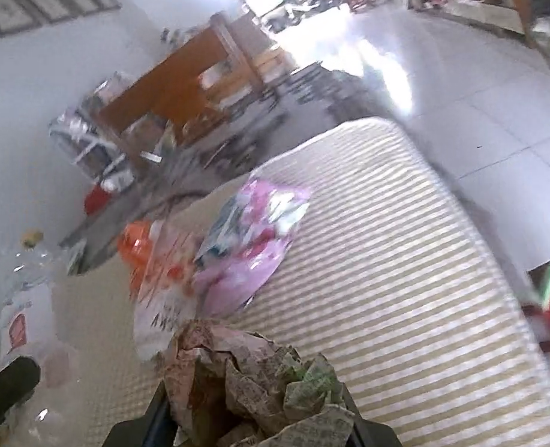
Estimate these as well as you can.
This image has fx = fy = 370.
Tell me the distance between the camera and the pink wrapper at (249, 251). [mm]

approximately 326 mm

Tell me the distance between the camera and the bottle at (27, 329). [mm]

approximately 172 mm

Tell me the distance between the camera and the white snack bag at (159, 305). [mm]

approximately 342 mm

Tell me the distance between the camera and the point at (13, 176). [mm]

approximately 948 mm

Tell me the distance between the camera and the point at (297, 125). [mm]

approximately 560 mm

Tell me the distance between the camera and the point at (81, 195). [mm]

approximately 1227 mm

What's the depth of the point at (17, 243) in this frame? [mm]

approximately 718 mm

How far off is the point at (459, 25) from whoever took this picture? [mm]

approximately 2493 mm

